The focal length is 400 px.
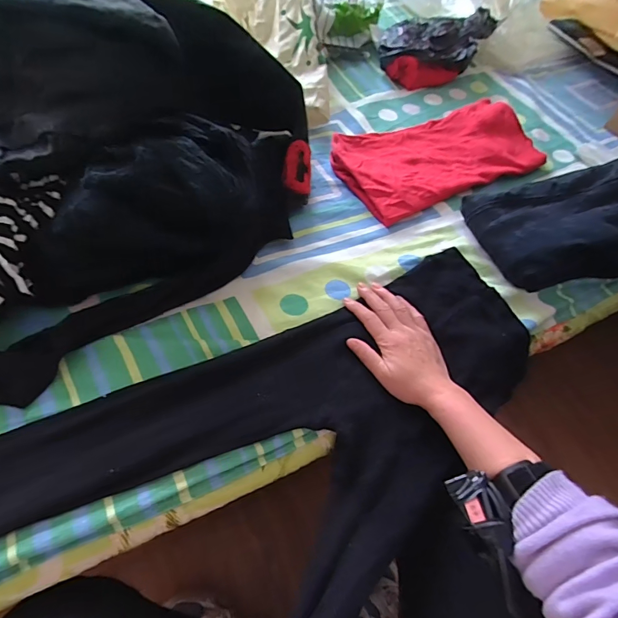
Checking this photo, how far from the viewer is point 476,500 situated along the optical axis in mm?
371

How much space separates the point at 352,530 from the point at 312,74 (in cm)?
69.8

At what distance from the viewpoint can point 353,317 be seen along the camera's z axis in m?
0.511

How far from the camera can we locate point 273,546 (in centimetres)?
75.8

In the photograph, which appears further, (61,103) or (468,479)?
(61,103)

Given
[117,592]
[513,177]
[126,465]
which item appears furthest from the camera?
[513,177]

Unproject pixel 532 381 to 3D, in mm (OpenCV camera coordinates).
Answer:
(527, 171, 957)

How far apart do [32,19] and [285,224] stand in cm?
35.2

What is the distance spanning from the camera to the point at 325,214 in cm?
60.9

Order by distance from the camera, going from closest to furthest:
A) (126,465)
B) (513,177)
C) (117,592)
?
(126,465), (117,592), (513,177)

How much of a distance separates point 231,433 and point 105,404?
0.435ft

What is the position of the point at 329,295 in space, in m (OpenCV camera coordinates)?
(0.026, -0.017, 0.530)

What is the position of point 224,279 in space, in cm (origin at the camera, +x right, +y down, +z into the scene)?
(-10.7, -3.7, 51.0)

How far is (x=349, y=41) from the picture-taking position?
0.837 meters

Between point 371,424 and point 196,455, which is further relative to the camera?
point 371,424

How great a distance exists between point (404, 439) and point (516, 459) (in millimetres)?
110

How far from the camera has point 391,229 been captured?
599mm

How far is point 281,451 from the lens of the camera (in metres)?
0.434

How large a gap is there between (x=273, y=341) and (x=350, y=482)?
172 mm

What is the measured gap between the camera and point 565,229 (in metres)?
0.548

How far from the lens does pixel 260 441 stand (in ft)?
1.394

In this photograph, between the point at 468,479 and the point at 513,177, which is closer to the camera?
the point at 468,479

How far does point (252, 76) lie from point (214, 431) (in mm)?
465
